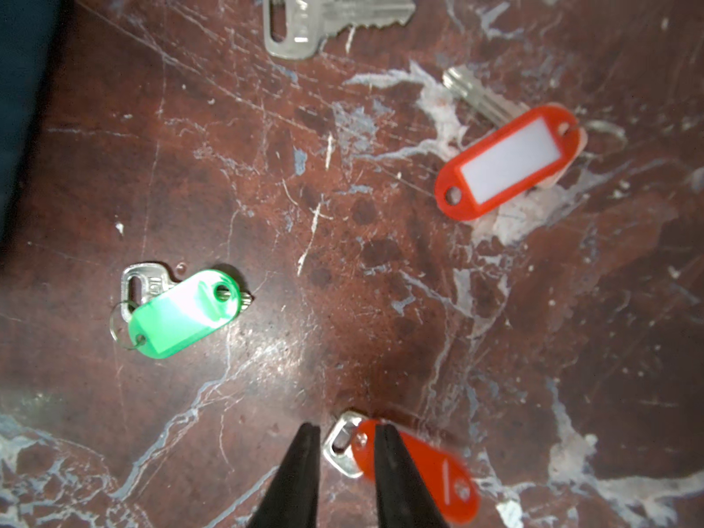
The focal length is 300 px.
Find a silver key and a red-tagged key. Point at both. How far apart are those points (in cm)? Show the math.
Silver key: at (492, 105), depth: about 10.6 cm
Red-tagged key: at (529, 151), depth: about 10.4 cm
Offset across the image: about 2.0 cm
Depth offset = 10.6 - 10.4 = 0.2 cm
Total distance = sqrt(offset across the image^2 + depth offset^2) = sqrt(2.0^2 + 0.2^2) = 2.0 cm
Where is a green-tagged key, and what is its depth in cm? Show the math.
Position in the image: (184, 314)
Opposite edges: (133, 342), (237, 284)
Size in pixels = sqrt((237 - 133)^2 + (342 - 284)^2) = 119 px
Real size: about 5.0 cm
Distance = focal length * real size / size in pixels = 300 * 5.0 / 119 = 12.6 cm
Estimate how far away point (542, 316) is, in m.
0.113
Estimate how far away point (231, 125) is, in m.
0.113
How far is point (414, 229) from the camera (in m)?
0.112
